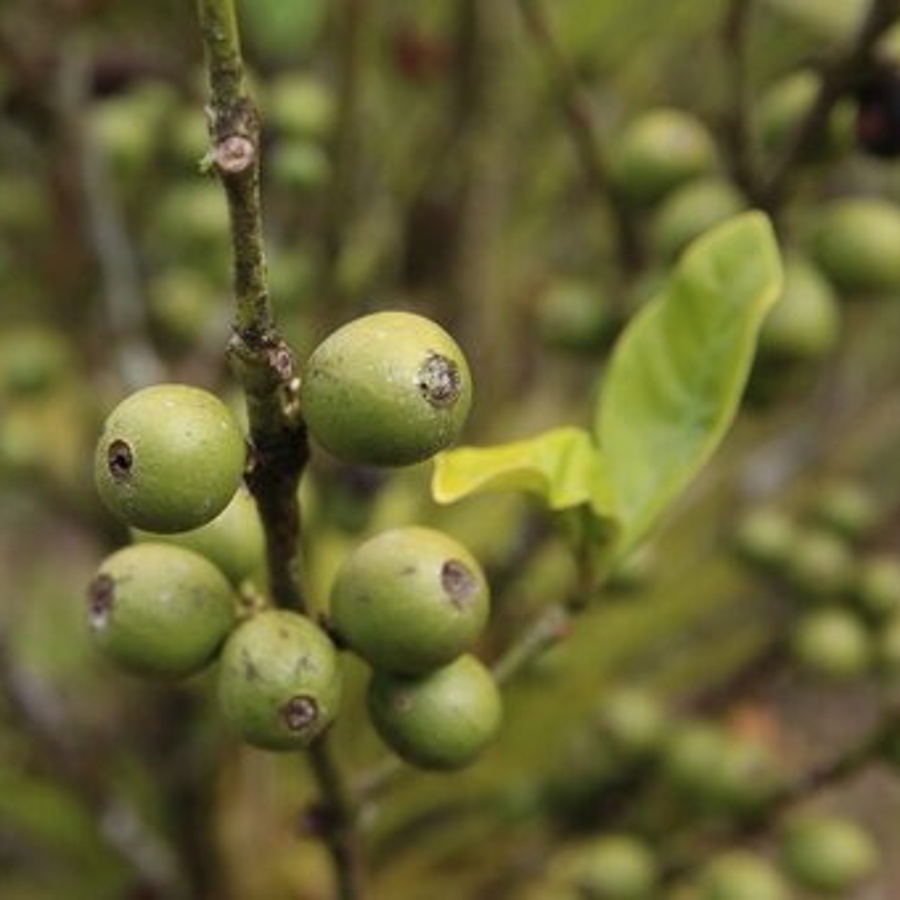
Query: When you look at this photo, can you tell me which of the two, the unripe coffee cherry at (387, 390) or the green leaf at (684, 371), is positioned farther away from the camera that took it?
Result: the green leaf
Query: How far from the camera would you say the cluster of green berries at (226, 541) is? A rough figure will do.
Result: 22 centimetres
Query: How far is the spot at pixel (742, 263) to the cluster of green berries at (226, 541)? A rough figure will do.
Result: 5 centimetres
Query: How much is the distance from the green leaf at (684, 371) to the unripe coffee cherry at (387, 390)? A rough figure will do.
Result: 5 centimetres
